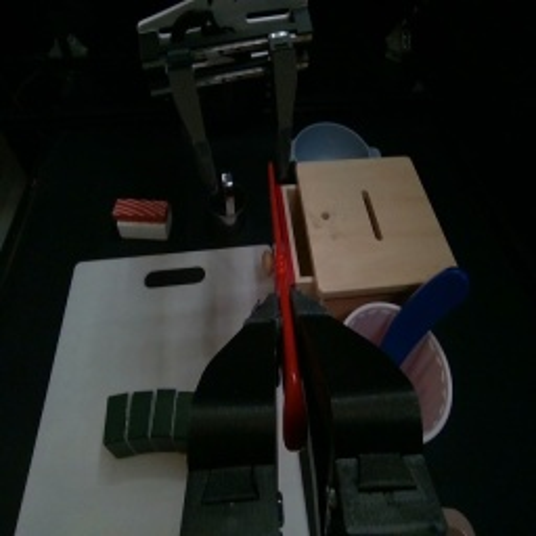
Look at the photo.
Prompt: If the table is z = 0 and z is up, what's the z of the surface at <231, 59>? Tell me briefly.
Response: It's 24.2 cm up.

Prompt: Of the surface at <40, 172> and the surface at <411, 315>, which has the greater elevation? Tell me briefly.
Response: It's the surface at <411, 315>.

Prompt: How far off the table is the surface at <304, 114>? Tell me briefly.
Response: Its height is 2.1 cm.

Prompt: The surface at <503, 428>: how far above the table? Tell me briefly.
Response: Its height is 0.0 cm.

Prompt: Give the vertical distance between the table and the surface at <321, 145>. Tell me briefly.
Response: Its height is 4.7 cm.

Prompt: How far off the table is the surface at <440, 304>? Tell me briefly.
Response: It's 13.5 cm up.

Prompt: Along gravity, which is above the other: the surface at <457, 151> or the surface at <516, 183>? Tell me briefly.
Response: The surface at <516, 183> is higher.

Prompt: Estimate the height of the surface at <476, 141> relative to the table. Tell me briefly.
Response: Its height is 5.7 cm.

